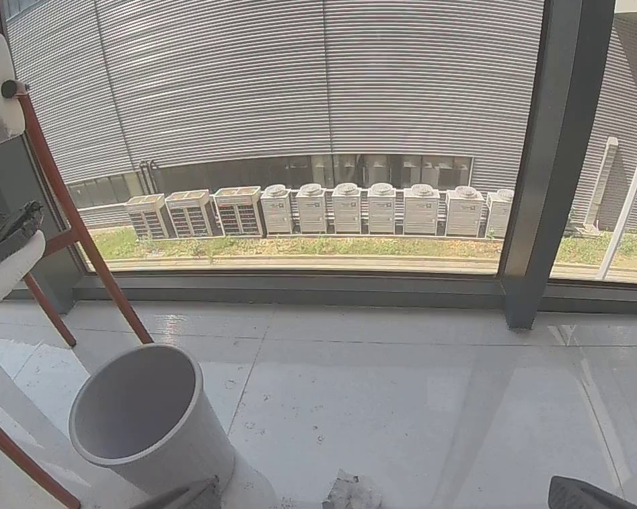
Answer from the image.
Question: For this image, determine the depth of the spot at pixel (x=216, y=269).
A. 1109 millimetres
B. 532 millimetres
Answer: A.

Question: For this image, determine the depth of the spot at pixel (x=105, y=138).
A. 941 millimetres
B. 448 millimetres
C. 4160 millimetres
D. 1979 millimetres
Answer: A.

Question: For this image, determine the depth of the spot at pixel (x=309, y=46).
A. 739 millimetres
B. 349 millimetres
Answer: A.

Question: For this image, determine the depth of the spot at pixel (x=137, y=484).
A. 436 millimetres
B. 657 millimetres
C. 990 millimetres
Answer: A.

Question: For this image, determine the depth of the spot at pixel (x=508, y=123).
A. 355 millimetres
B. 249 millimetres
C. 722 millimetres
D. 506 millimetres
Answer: C.

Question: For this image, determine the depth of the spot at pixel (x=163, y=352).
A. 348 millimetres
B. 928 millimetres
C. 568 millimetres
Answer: C.

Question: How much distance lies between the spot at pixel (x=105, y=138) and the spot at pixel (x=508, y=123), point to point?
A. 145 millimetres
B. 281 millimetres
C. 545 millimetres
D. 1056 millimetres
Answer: D.

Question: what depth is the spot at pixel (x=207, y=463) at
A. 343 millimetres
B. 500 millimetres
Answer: B.

